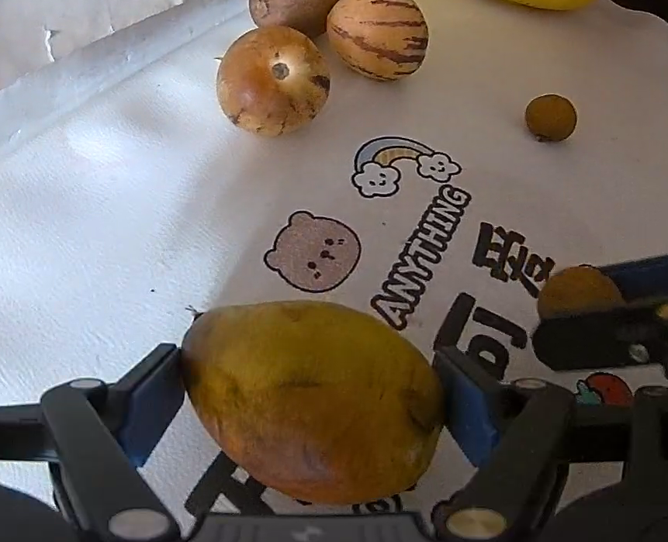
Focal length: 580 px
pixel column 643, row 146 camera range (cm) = 32.5
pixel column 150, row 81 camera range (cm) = 25.9
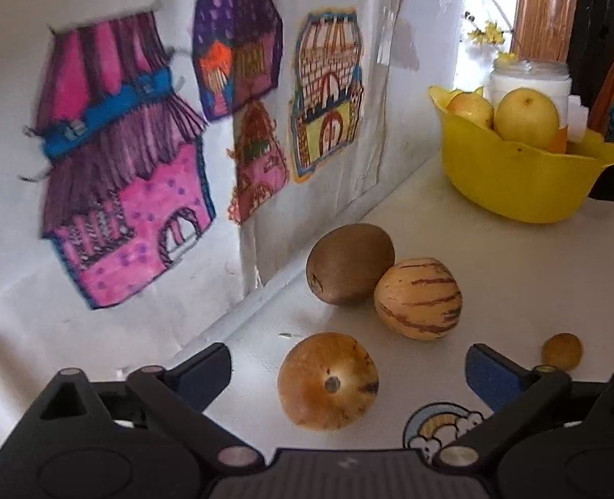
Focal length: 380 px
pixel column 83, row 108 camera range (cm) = 10.6
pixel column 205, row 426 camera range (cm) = 7.1
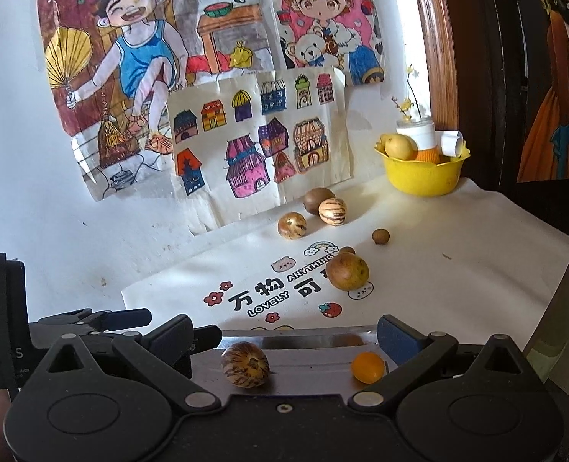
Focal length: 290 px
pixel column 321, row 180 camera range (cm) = 59.6
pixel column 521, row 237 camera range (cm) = 38.9
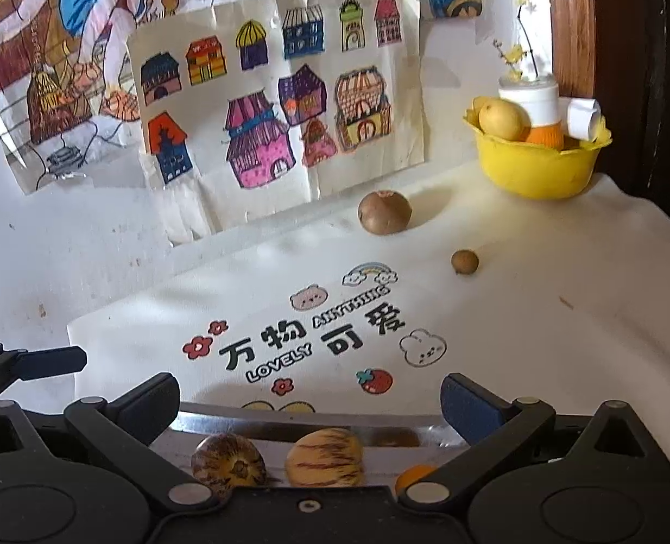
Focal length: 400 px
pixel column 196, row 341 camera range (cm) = 39.3
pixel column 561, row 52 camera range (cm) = 47.7
